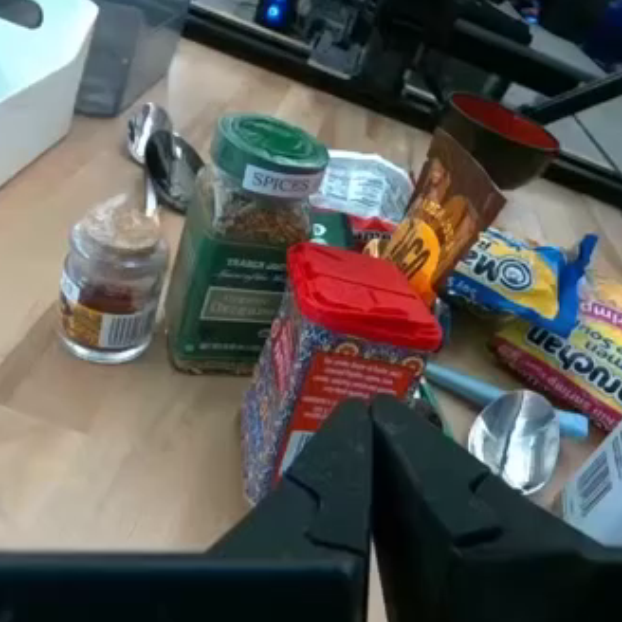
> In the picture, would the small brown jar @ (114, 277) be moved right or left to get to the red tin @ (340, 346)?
right
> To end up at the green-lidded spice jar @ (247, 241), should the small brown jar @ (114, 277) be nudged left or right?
right
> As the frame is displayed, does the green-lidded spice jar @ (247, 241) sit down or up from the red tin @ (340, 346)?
up
